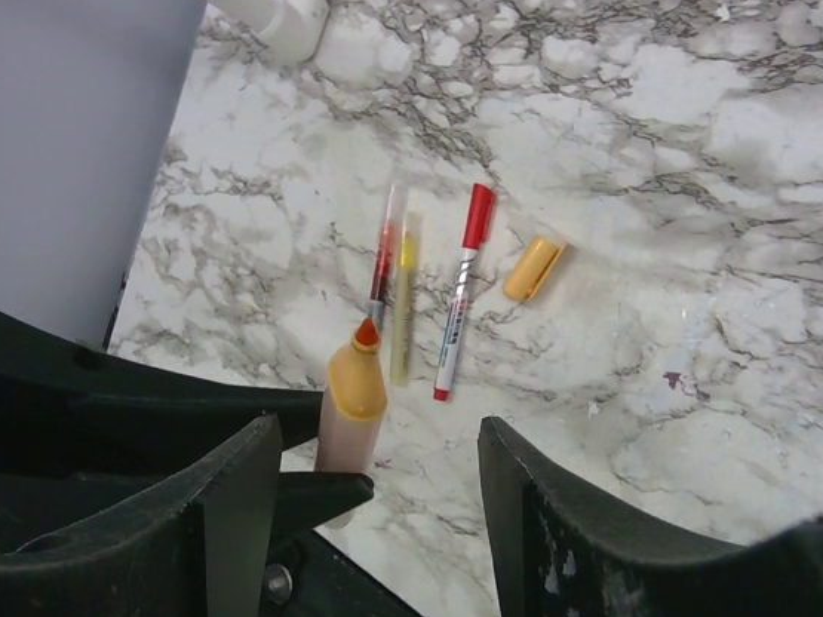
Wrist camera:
**Question:** If I put my fingers on the left side of the yellow cap near <541, 252>, from the camera's view, are they between the yellow cap near <541, 252> and the yellow pen near <411, 227>?
**Answer:** Yes

**Question:** If I drag the yellow pen near <411, 227> straight toward the yellow cap near <541, 252>, which way does it move in the image, right or left?
**Answer:** Right

